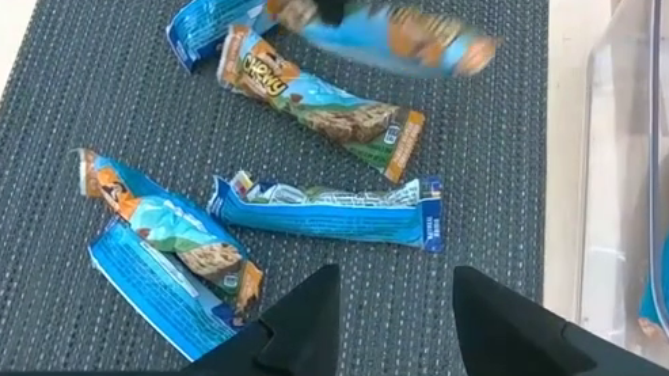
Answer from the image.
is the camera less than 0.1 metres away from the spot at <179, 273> No
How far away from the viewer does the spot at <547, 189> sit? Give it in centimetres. 25.7 centimetres or so.
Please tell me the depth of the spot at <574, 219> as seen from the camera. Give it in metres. About 0.251 metres from the camera.
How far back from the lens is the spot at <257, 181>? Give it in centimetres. 26.3 centimetres or so.
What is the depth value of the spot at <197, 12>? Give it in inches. Roughly 11.3 inches from the viewpoint.
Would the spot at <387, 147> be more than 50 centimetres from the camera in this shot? No
